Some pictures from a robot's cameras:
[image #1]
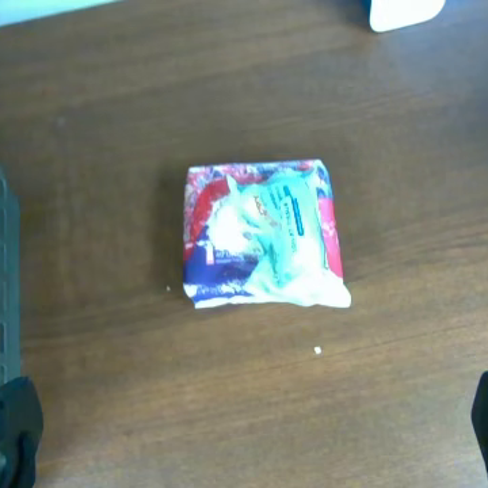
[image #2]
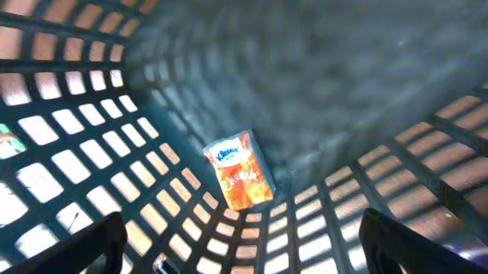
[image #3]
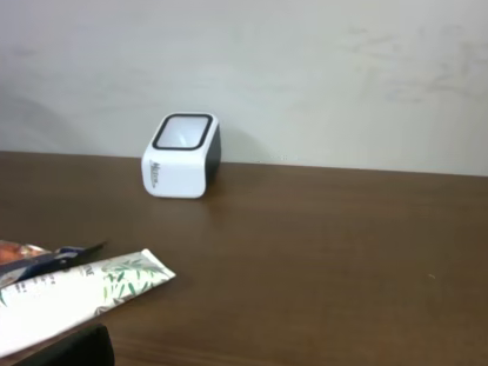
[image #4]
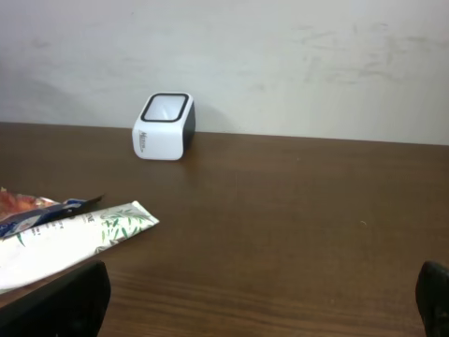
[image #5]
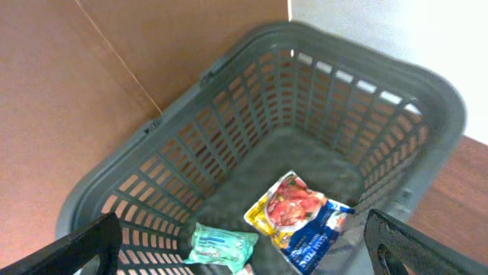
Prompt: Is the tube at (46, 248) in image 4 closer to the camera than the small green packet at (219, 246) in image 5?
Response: yes

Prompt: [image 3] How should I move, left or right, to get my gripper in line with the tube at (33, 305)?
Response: left

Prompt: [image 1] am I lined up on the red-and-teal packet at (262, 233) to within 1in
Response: no

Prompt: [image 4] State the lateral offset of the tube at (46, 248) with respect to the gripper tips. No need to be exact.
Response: left by 8in

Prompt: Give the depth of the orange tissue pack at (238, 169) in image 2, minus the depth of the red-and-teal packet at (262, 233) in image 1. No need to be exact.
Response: -4in

